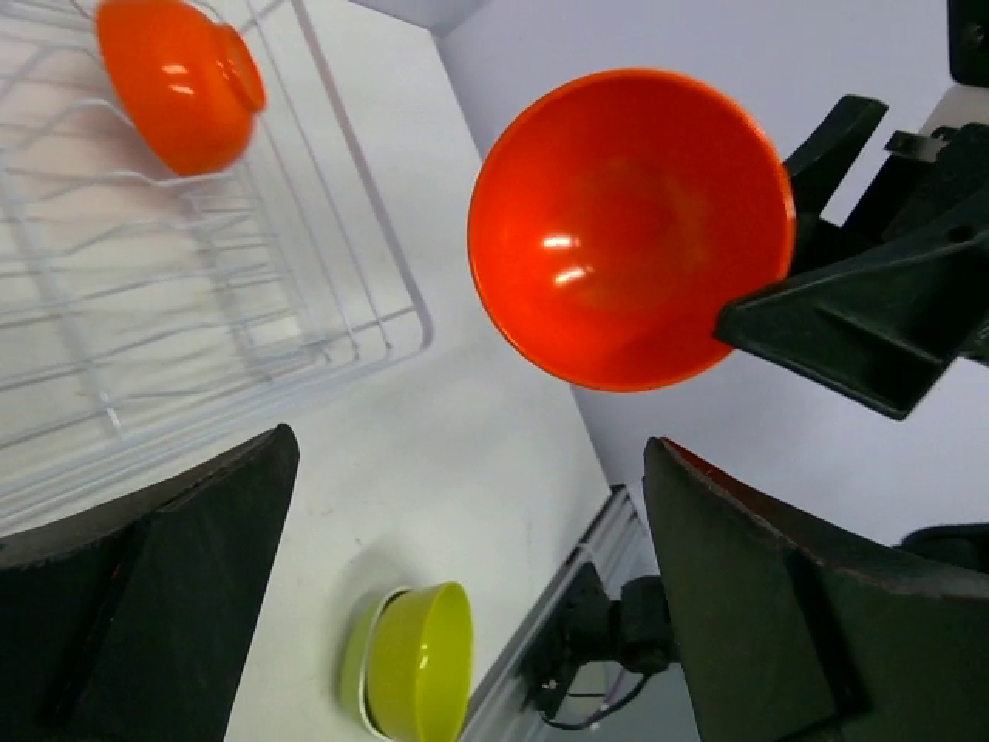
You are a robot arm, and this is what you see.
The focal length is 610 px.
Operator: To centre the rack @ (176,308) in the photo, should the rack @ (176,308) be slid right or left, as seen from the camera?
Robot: Right.
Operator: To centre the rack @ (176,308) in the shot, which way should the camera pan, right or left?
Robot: Left.
